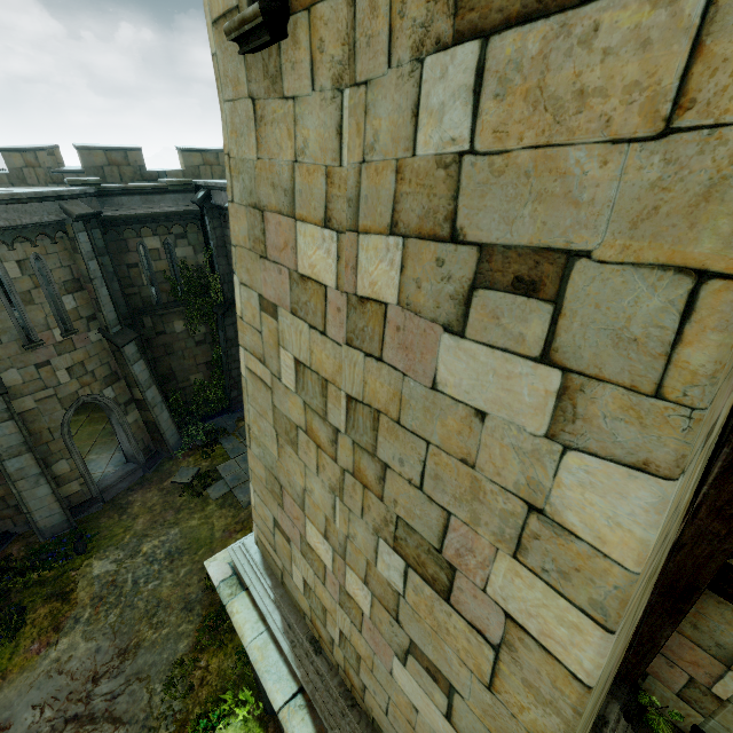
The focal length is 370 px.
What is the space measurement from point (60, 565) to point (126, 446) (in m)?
4.43

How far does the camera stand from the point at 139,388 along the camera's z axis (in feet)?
46.5

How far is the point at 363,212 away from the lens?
2055mm

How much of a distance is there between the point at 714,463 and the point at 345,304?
3.10 metres

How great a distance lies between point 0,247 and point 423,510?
543 inches

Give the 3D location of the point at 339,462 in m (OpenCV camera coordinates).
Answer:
(-0.22, 0.78, 2.99)

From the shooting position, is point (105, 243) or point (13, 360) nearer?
point (13, 360)

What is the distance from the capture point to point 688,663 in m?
3.75

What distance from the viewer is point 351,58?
1841 mm

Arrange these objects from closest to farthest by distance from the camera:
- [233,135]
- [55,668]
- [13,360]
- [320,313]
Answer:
[320,313]
[233,135]
[55,668]
[13,360]

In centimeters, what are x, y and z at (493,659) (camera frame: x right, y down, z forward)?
(75, 172, 216)

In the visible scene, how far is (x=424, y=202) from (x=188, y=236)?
16.2 m

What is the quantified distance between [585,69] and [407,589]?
3019 millimetres

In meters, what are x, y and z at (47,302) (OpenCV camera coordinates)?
(-9.92, -1.98, 11.40)

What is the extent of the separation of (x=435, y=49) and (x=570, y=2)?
53 centimetres

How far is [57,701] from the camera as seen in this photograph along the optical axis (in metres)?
8.54

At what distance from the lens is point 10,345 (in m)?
10.9

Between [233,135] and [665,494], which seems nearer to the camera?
[665,494]

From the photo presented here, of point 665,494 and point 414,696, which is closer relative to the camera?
point 665,494

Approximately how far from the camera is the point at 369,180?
196 cm

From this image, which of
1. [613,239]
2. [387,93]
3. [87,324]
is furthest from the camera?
[87,324]

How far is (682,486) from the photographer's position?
1.49 m

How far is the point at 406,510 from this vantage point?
246 centimetres
